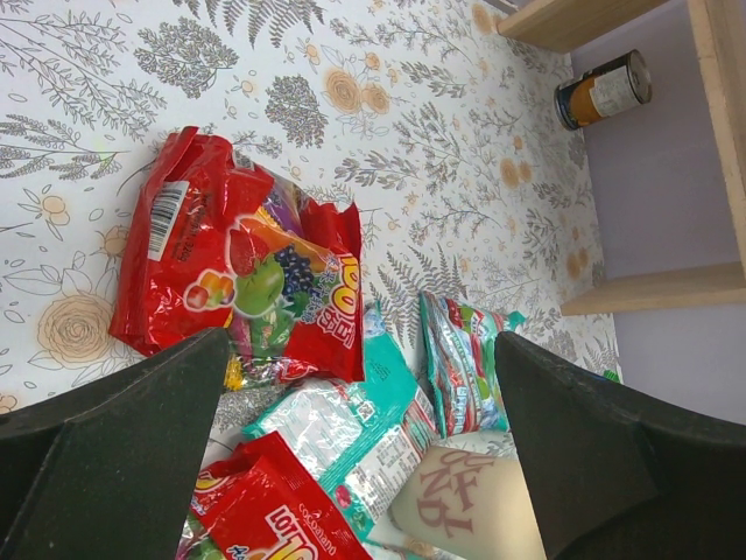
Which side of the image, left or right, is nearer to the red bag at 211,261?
left
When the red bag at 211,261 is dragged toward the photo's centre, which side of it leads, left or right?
right
